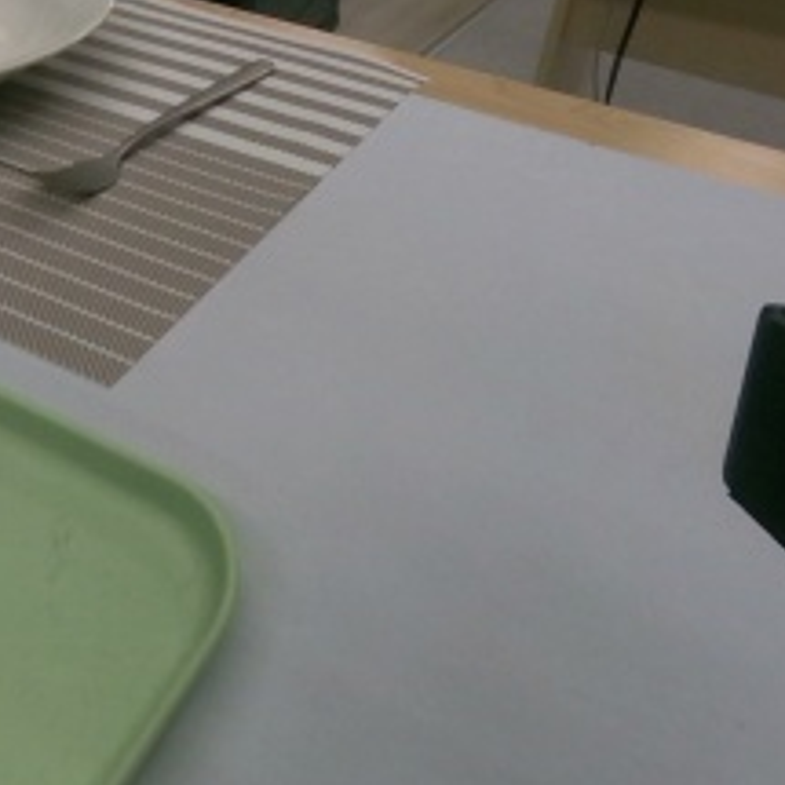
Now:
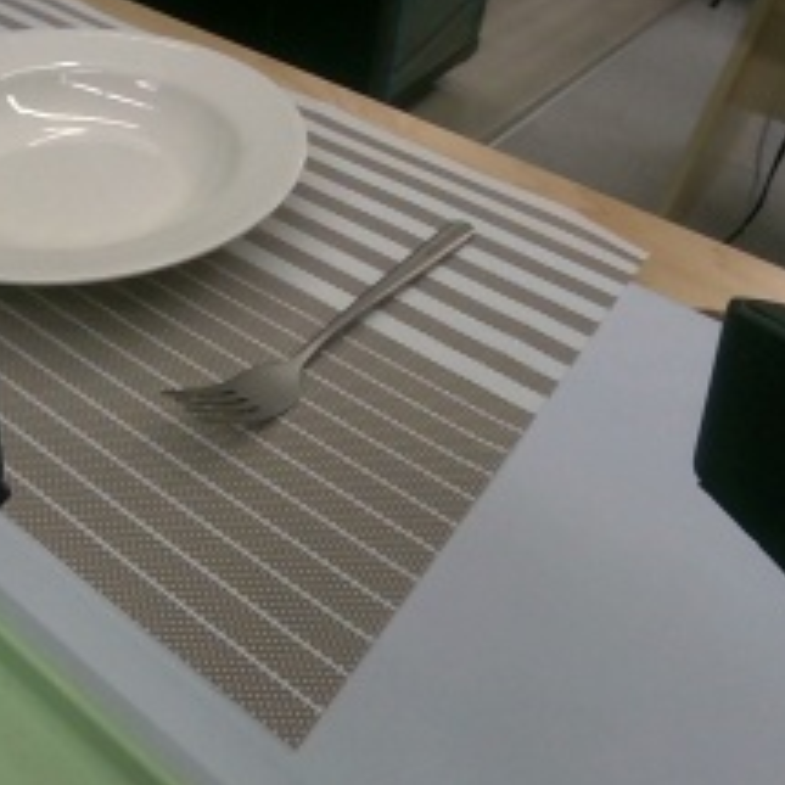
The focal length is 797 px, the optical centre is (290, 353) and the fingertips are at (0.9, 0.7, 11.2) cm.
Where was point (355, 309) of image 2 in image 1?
[163, 120]
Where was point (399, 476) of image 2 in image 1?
[203, 222]
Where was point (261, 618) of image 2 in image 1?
[80, 314]
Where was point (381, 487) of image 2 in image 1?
[187, 229]
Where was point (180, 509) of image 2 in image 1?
[10, 254]
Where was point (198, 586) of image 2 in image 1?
[26, 299]
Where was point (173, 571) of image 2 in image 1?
[3, 291]
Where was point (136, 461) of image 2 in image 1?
out of view
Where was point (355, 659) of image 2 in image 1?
[162, 331]
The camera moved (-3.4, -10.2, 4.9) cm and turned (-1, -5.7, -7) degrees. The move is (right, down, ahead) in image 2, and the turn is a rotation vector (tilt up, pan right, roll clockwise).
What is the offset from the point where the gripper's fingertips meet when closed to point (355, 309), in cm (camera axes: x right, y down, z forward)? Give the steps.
Match in image 1: (163, 120)
Lens distortion: small
Corrected for the turn = (163, 120) rotated by (1, 5.7, 7) degrees = (273, 98)
Shift in y = 98 − 309 = -211 px
Pixels from centre = 98 − 353 = -255 px
Depth = (focal length × move down − pixels from centre × move ahead) ÷ shift = (797 × (-10.2) − (-255) × 4.9) ÷ (-211) = (-8129.4 − (-1249.5)) ÷ (-211) = -6879.9 ÷ (-211) = 32.6 cm
Right of the camera = (x − centre x) × depth ÷ focal length = (355 − 290) × 32.6 ÷ 797 = 2.7 cm
Down from the camera = (y − centre y) × depth ÷ focal length = (309 − 353) × 32.6 ÷ 797 = -1.8 cm
Offset = (right, down, depth) − fingertips = (2.7, -1.8, 32.6) − (0.9, 0.7, 11.2) = (1.8, -2.5, 21.4) cm
If I closed now, would that point be between the fingertips? no
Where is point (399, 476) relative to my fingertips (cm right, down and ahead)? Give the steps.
Match in image 1: (203, 222)
Lens distortion: small
Corrected for the turn = (203, 222) rotated by (1, 5.7, 7) degrees = (300, 204)
Shift in y = 204 − 476 = -272 px
Pixels from centre = 204 − 353 = -149 px
Depth = (focal length × move down − pixels from centre × move ahead) ÷ shift = (797 × (-10.2) − (-149) × 4.9) ÷ (-272) = (-8129.4 − (-730.1)) ÷ (-272) = -7399.3 ÷ (-272) = 27.2 cm
Right of the camera = (x − centre x) × depth ÷ focal length = (399 − 290) × 27.2 ÷ 797 = 3.7 cm
Down from the camera = (y − centre y) × depth ÷ focal length = (476 − 353) × 27.2 ÷ 797 = 4.2 cm
Offset = (right, down, depth) − fingertips = (3.7, 4.2, 27.2) − (0.9, 0.7, 11.2) = (2.8, 3.5, 16.0) cm
If I closed now, would that point be between the fingertips? no
